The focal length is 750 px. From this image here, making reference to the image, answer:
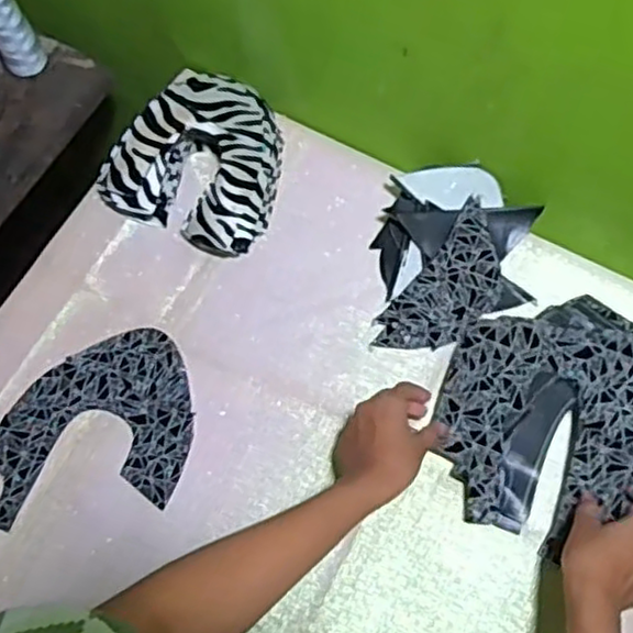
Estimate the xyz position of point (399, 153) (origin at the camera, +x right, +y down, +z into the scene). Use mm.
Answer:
(89, -173, 813)

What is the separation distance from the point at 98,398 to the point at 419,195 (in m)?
0.384

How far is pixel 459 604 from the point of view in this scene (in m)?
0.664

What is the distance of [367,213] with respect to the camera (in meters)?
0.816

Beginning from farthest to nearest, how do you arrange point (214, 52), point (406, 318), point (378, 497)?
point (214, 52)
point (406, 318)
point (378, 497)

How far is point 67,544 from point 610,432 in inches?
19.98

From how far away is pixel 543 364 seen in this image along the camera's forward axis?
692 mm

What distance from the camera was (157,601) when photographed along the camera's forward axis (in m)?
0.420

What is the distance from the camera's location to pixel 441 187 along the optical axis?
776mm

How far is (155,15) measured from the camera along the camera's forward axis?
0.853 meters

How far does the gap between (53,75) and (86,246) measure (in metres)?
0.267

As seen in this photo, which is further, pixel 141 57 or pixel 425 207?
pixel 141 57

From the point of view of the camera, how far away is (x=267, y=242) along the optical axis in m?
0.817

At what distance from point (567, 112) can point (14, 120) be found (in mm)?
634

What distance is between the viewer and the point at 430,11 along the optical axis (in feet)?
2.061

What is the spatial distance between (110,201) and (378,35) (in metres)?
0.321

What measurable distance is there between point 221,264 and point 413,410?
0.260 metres

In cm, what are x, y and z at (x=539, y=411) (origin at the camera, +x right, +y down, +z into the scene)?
(20.6, 8.8, 68.9)

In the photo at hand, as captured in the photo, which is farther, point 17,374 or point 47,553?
point 17,374

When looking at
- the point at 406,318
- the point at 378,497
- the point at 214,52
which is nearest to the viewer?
the point at 378,497

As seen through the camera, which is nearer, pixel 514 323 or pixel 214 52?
pixel 514 323

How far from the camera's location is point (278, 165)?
2.739ft

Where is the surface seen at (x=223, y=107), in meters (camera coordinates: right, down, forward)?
(-0.096, -0.216, 0.800)
